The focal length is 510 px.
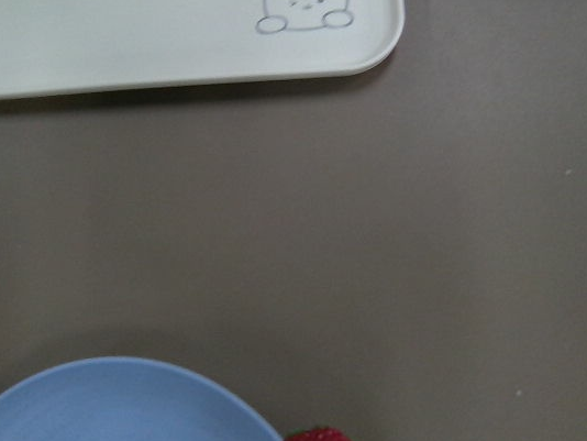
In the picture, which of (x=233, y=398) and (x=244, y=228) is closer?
(x=233, y=398)

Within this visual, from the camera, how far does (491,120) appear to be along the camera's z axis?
11.41 inches

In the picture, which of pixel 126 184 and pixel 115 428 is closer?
pixel 115 428

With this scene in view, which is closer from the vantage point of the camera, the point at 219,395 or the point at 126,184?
the point at 219,395

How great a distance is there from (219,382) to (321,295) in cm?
7.3

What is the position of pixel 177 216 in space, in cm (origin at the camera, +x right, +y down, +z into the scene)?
(-6.9, -0.3, 30.1)

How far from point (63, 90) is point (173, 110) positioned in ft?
0.236

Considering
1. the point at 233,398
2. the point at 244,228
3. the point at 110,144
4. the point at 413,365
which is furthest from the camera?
the point at 110,144

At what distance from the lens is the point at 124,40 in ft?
1.073

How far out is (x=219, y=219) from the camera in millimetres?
297

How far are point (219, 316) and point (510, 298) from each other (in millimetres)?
156

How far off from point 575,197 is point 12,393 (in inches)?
12.36

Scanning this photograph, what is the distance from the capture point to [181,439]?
271mm

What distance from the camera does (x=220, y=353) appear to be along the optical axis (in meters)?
0.282

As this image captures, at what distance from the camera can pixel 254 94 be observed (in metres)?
0.310

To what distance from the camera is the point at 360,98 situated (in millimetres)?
301

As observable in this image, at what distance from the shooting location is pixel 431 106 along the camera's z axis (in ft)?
0.970

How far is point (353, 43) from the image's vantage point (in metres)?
0.306

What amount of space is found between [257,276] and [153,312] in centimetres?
6.4

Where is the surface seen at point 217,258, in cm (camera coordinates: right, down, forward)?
(-4.4, 2.2, 29.3)

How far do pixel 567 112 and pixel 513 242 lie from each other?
0.264ft

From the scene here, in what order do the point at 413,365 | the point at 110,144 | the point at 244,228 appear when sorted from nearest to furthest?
1. the point at 413,365
2. the point at 244,228
3. the point at 110,144

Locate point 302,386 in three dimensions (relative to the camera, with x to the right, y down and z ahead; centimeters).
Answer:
(0.5, 8.8, 27.4)
